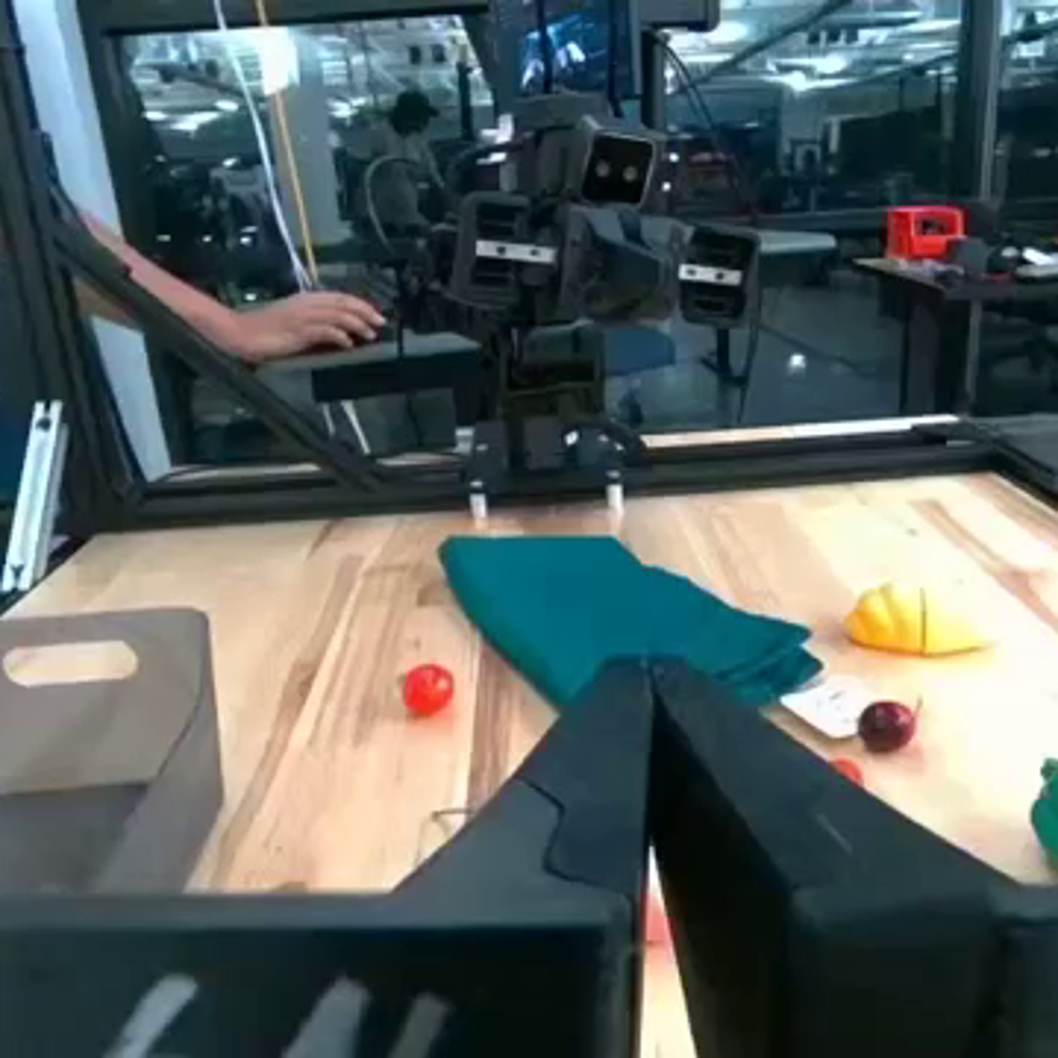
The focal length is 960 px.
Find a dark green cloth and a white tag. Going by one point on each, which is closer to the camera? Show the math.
Dark green cloth: at (568, 603), depth ~ 55.8 cm
White tag: at (830, 703), depth ~ 44.9 cm
Compare the depths: 44.9 < 55.8
Closer: white tag
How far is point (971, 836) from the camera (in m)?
0.364
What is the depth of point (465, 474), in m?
0.791
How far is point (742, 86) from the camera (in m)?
3.686
